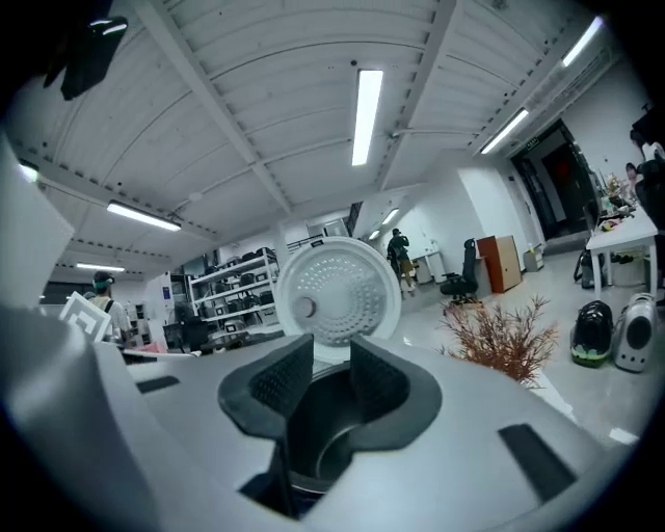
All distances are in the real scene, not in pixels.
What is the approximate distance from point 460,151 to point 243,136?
385.8 cm

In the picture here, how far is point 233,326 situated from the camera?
2.635 m

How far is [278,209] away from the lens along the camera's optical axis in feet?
10.407

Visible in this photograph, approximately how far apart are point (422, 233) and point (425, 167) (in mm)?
1752

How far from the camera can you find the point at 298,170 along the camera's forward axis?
7.291 feet

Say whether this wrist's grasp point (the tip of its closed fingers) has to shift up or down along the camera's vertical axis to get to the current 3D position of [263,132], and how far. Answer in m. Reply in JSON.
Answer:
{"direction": "up", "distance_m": 1.488}

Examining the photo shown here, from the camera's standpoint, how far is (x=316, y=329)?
0.320 metres

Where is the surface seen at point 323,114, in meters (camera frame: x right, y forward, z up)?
(-0.084, 1.377, 1.628)

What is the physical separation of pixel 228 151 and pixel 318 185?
1648 mm

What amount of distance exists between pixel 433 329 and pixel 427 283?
7.532 ft

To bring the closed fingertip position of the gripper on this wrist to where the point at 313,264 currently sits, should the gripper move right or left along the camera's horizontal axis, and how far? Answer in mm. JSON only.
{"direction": "left", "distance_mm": 32}

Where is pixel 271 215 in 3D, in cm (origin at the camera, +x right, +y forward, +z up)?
(-127.6, 317.6, 96.0)

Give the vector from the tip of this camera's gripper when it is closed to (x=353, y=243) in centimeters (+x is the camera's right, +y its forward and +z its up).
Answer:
(5.2, 20.6, 8.7)

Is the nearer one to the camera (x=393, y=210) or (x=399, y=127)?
(x=399, y=127)

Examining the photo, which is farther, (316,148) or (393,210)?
(393,210)

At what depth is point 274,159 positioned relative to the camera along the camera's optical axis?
173.8 cm

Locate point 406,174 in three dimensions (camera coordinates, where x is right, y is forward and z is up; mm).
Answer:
(1651, 2983, 1888)

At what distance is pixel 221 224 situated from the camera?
115.59 inches

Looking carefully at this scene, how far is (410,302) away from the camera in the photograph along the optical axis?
3020 mm

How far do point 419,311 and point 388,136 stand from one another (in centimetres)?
297.8

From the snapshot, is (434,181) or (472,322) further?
(434,181)

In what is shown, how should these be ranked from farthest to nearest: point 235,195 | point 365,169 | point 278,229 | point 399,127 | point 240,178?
point 278,229 > point 365,169 > point 235,195 > point 240,178 > point 399,127

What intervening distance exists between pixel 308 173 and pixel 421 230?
333.1 cm

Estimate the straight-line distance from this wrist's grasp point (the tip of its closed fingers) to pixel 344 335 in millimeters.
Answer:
227

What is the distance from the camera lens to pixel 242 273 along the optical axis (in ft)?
10.280

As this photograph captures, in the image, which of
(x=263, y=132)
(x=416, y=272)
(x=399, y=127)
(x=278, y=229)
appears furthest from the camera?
(x=416, y=272)

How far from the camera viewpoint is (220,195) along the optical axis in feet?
6.935
